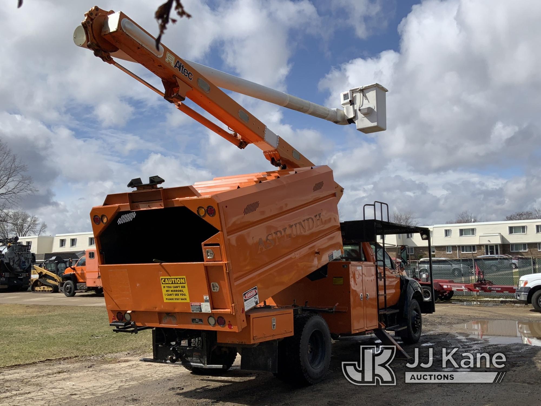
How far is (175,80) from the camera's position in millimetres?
6547

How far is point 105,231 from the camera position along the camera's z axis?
6.85 m

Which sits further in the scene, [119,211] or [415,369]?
[415,369]

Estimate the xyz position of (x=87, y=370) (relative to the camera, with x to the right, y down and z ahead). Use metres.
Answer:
(-3.19, 2.92, 8.57)

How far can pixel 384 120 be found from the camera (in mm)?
9008

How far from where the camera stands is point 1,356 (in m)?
9.73

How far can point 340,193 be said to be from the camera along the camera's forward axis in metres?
8.62

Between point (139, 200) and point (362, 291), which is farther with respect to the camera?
point (362, 291)

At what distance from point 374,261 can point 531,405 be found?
378 centimetres

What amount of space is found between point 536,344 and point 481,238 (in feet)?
180

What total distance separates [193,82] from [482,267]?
63.2ft

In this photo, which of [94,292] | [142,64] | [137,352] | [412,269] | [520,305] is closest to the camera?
[142,64]

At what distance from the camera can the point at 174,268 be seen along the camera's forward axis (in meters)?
6.13

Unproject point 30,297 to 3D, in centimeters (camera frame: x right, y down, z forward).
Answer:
(-1327, 524, 2720)

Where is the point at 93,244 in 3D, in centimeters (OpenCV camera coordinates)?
(-2291, 534, 6375)

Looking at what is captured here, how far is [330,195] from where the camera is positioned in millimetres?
8312

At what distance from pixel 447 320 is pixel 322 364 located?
9095 mm

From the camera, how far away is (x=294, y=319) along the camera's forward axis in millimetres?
7027

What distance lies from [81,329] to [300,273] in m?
8.87

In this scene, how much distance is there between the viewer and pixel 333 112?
29.8 ft

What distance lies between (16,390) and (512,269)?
20.1 meters

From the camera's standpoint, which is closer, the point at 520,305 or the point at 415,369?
the point at 415,369

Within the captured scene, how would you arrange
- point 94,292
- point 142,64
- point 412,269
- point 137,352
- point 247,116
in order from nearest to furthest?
point 142,64 < point 247,116 < point 137,352 < point 412,269 < point 94,292
